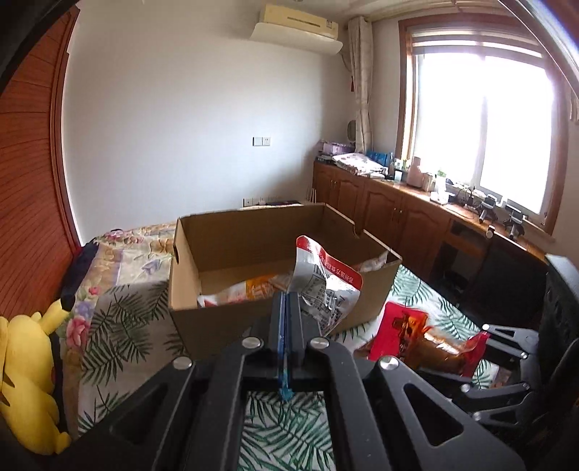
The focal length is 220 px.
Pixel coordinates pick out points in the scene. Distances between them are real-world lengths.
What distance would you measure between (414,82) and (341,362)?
87.73 inches

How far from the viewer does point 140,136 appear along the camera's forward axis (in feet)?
4.60

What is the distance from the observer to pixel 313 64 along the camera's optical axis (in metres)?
1.70

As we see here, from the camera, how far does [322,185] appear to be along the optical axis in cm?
218.1

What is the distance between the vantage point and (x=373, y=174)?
163.5 centimetres

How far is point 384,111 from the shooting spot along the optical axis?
1.67 meters

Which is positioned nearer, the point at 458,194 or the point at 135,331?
the point at 135,331

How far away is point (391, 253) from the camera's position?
30.4 cm

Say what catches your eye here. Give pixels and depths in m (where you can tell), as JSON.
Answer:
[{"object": "yellow plush toy", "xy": [25, 366]}, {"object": "orange snack bag", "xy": [253, 288], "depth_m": 0.351}, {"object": "open cardboard box", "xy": [218, 326], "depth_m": 0.209}]

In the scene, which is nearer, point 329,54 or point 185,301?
point 185,301

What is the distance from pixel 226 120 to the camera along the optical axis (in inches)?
66.26

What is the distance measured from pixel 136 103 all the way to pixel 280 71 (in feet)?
4.29

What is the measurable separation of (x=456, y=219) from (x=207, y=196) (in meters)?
1.96

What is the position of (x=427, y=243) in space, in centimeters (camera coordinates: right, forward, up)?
(88.8, 122.4, -1.7)

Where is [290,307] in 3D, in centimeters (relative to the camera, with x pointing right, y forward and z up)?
(0.1, 10.4, -3.2)

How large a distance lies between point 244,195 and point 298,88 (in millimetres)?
1192

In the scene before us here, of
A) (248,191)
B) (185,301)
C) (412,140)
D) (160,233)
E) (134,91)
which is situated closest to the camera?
(185,301)

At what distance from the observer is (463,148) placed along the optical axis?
121.5 centimetres
